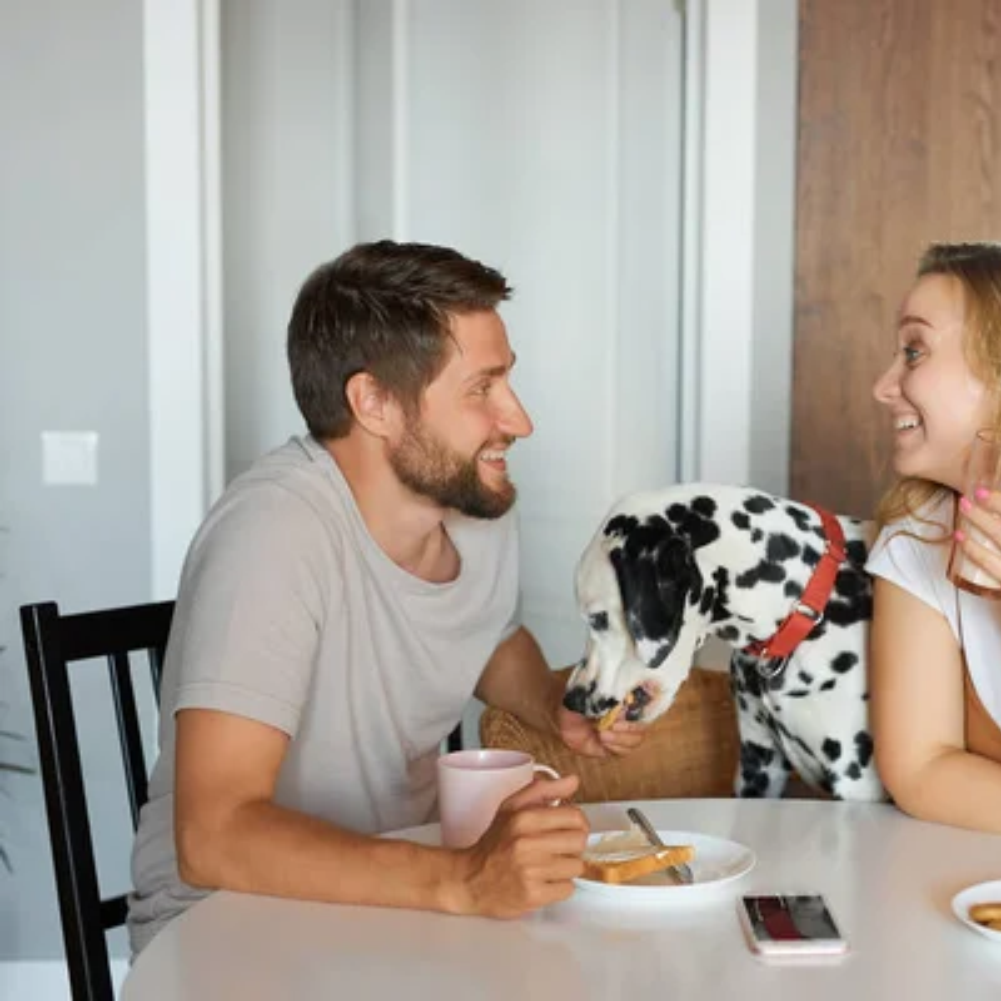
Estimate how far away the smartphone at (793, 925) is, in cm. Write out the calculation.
Edges: (742, 928), (838, 926)
Actual span across the view: about 7.6 cm
Apparent span = sqrt((838 - 742)^2 + (928 - 926)^2) = 96 px
Focal length: about 1740 px
Depth = focal length * actual span / apparent span = 1740 * 7.6 / 96 = 137.8 cm
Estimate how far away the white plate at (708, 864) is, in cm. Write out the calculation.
Edges: (578, 877), (746, 877)
Actual span across the view: about 14.7 cm
Apparent span = 746 - 578 = 168 px
Depth = focal length * actual span / apparent span = 1740 * 14.7 / 168 = 152.2 cm
